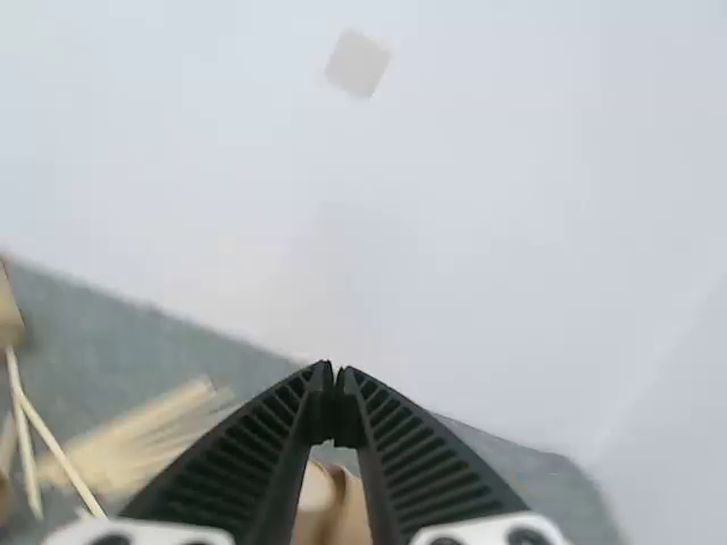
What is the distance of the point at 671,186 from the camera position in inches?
24.92

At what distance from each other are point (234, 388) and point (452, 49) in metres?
0.43

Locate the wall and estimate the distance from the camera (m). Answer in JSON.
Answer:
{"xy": [454, 172], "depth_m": 0.614}

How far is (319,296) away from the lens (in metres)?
0.66

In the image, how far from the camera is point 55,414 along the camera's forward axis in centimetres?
40.5

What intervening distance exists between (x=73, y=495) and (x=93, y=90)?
42.3 cm

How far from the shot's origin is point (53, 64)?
554 millimetres

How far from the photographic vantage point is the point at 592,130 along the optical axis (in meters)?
0.60

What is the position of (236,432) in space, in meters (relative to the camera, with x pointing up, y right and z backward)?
(-0.031, -0.023, -0.099)

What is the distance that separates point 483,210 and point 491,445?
308 mm

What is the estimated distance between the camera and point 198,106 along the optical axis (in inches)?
22.77

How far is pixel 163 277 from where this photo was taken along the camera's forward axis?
0.65m

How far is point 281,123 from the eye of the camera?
1.927ft

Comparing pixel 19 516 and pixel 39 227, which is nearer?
pixel 19 516

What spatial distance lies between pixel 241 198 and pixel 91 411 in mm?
291

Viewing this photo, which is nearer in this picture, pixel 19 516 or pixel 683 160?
pixel 19 516

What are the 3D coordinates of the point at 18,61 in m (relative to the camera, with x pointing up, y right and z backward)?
(0.223, -0.361, -0.551)

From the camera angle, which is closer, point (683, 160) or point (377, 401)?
point (377, 401)
